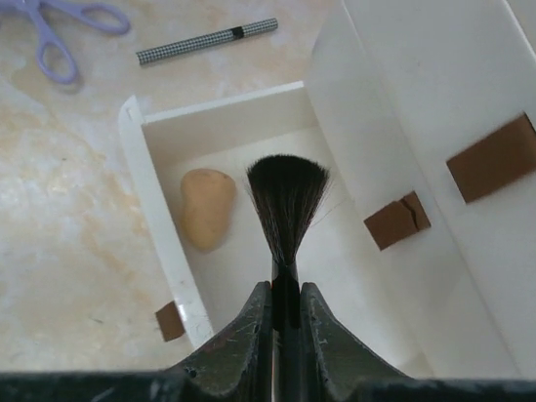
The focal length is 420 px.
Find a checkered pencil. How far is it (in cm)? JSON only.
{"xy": [192, 44], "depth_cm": 35.5}
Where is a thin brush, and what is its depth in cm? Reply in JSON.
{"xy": [287, 180], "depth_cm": 13.9}
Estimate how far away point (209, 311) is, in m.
0.304
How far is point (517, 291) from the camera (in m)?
0.175
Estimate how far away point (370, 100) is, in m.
0.226
